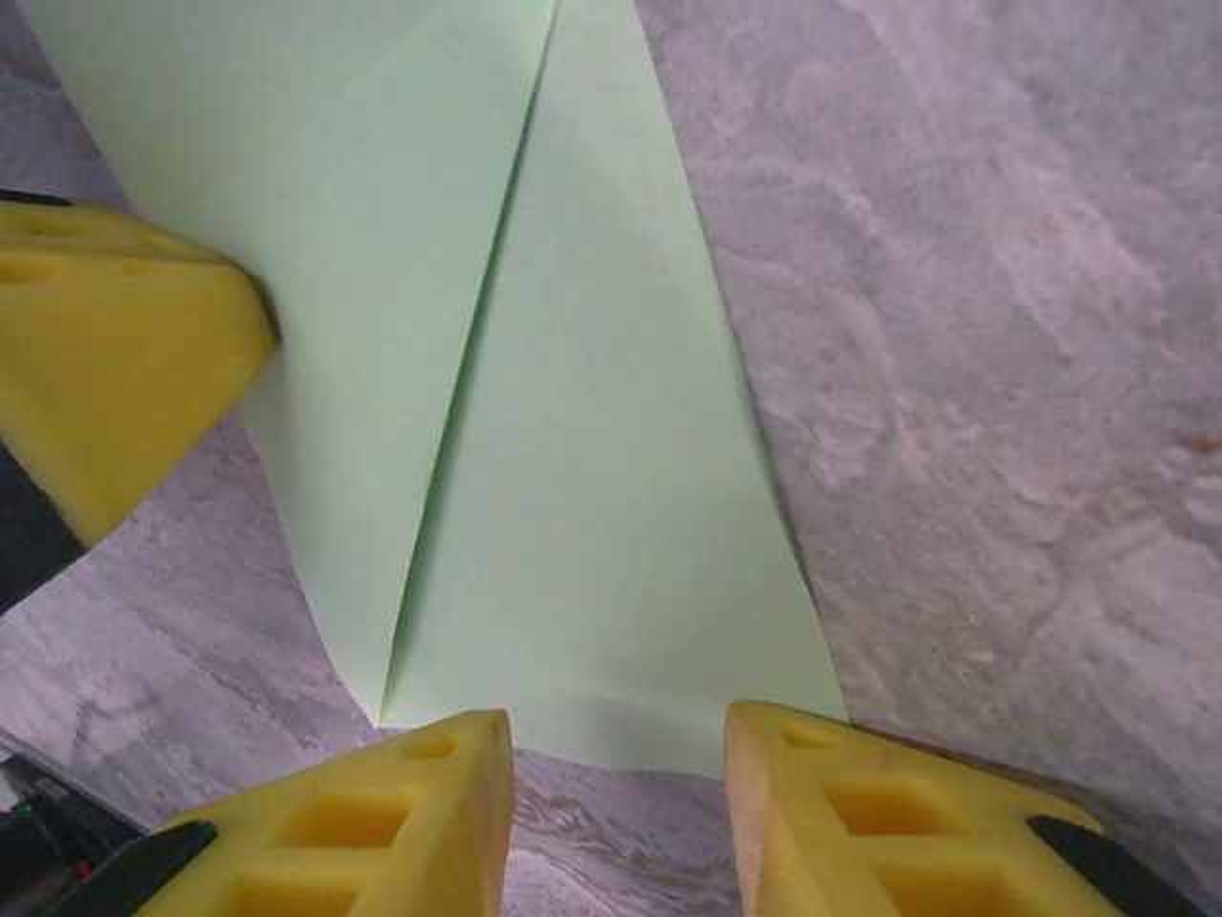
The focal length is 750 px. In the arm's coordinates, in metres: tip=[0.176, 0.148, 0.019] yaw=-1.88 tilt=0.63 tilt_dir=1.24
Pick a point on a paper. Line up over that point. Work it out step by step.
Paper: pixel (604, 581)
Going straight down, the gripper lands at: (660, 700)
Error right in the picture ≈ -0.008 m
Error up in the picture ≈ 0.016 m
Picture right, in the arm's axes = (cos(yaw), sin(yaw)) = (cos(-1.88), sin(-1.88)) = (-0.304, -0.953)
Picture up, in the arm's axes = (-sin(yaw), cos(yaw)) = (0.953, -0.304)
Move = error right · picture right + error up · picture up = -0.008 · (-0.304, -0.953) + 0.016 · (0.953, -0.304) = (0.018, 0.003) m
Target = tip + move = (0.176, 0.148) + (0.018, 0.003) = (0.194, 0.151) m
Distance to move = √(0.018² + 0.003²) = 0.018 m
Lined up already (within 0.02 m)? 0.018 < 0.02, so yes
